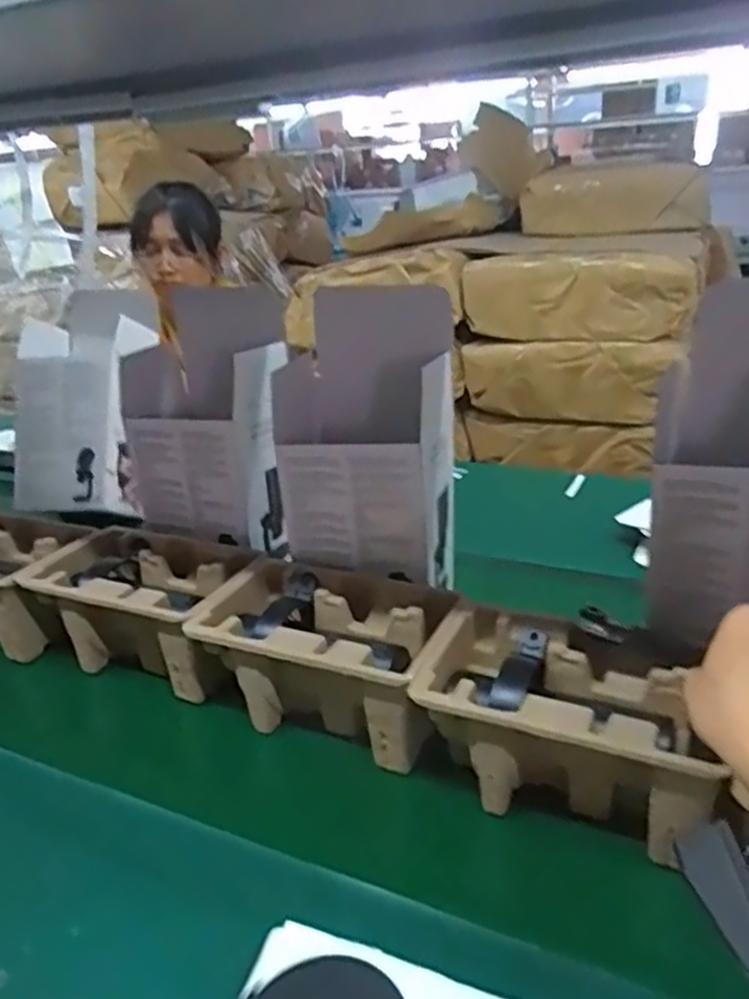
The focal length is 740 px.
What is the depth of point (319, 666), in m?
0.642
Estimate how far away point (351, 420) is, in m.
0.722
